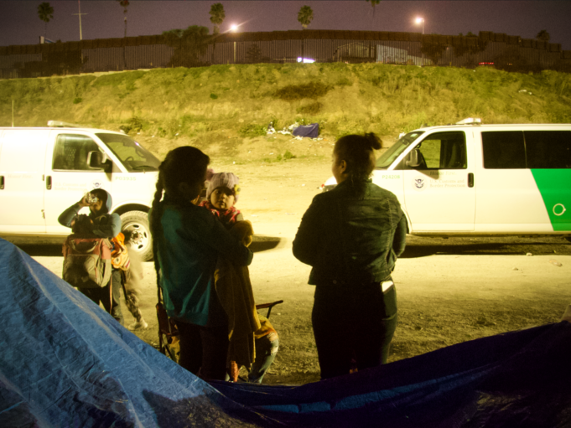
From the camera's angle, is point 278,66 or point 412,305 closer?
point 412,305

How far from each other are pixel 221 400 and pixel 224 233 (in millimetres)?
783

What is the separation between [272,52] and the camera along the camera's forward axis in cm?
3972

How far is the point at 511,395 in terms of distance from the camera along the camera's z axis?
171 cm

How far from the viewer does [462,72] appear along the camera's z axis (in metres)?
35.8

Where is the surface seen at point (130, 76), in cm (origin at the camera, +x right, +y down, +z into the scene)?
(-1339, -1188, 3892)

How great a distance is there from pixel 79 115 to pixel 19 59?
13.3 m

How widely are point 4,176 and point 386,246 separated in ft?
23.9

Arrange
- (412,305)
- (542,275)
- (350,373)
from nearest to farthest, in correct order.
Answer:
1. (350,373)
2. (412,305)
3. (542,275)

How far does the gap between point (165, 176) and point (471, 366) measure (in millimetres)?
1723

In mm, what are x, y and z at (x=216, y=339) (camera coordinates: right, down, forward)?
(-367, 672, 2396)

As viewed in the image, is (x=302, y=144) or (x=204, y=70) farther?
(x=204, y=70)

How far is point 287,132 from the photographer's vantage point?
27.6 m

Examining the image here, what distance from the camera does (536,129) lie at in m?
7.50

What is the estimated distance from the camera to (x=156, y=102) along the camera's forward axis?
1373 inches

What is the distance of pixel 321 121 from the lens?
2925 cm

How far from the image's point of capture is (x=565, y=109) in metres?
31.7

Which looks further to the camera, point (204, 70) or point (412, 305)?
point (204, 70)

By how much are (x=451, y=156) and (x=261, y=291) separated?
178 inches

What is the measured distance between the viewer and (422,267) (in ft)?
22.9

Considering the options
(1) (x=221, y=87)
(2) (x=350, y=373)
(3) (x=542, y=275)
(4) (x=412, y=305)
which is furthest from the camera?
(1) (x=221, y=87)

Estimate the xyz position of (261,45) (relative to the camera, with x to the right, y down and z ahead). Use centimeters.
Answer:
(-216, -1505, 3997)

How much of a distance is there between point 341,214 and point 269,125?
90.4 feet
